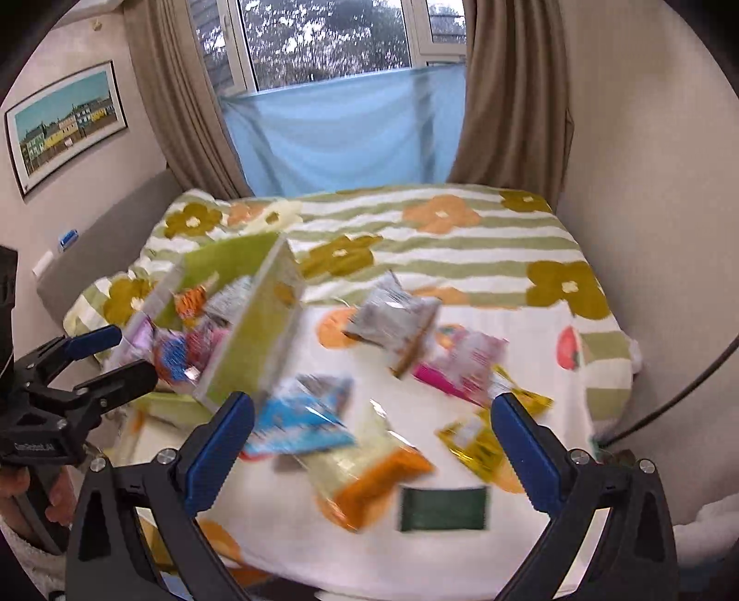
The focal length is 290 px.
- depth diff the spot at x=183, y=187 - the spot at x=543, y=464 (cm): 128.8
- depth reading for the spot at x=469, y=488 (cm): 26.9
- viewer distance to the spot at x=257, y=377 (cm): 34.7
- direct distance the spot at x=268, y=174–the spot at x=252, y=230 (cm): 58.1
- distance the spot at x=257, y=377 to the spot at x=183, y=187 (cm): 167.5
- the spot at x=268, y=174 depth value (cm): 150.3
